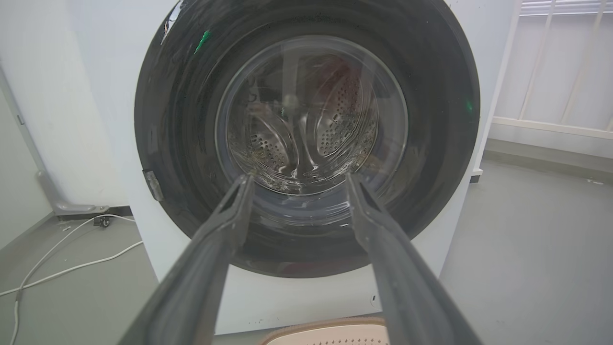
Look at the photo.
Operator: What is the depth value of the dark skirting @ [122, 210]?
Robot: From where the picture was taken, the dark skirting @ [122, 210] is about 40.3 in away.
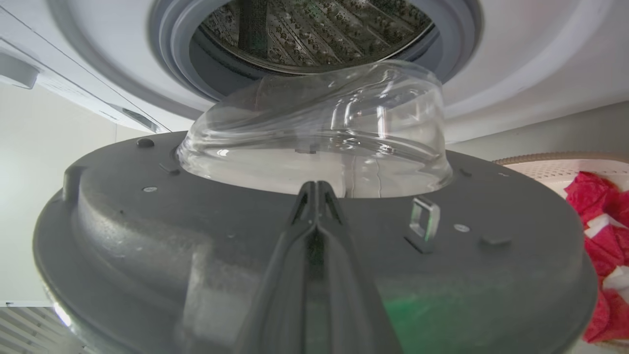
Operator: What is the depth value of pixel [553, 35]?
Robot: From where the picture was taken, pixel [553, 35] is about 7.9 in away.
